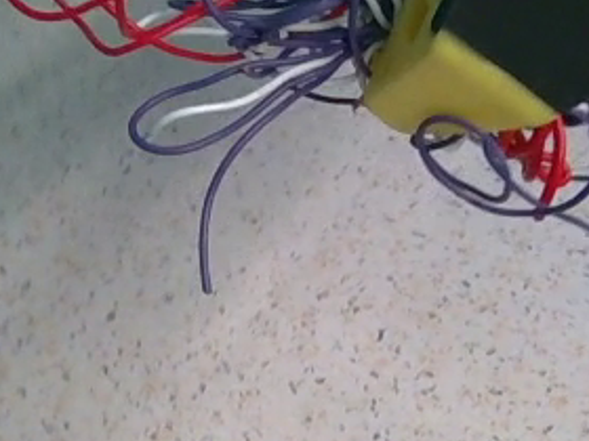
<question>Point (22, 148): more than 24 cm from the lens or not?</question>
<answer>Yes</answer>
<question>depth check: point (468, 106) vs point (99, 408), which is farther</question>
<answer>Point (99, 408)</answer>
<question>How far away from the viewer does point (245, 408) sit (cm)?</question>
<answer>Approximately 31.5 cm</answer>
<question>I need to know: is point (411, 7) nearer the camera than point (575, 229) is?</question>
<answer>Yes</answer>
<question>Next, the distance between point (468, 106) and point (411, 7). (in cm)</question>
<answer>Approximately 2.5 cm</answer>
<question>Report the depth value at point (329, 278). (in cm)</question>
<answer>Approximately 35.3 cm</answer>
<question>What is the direct line distance between point (245, 408) and point (22, 148) (cm)?</question>
<answer>Approximately 15.1 cm</answer>
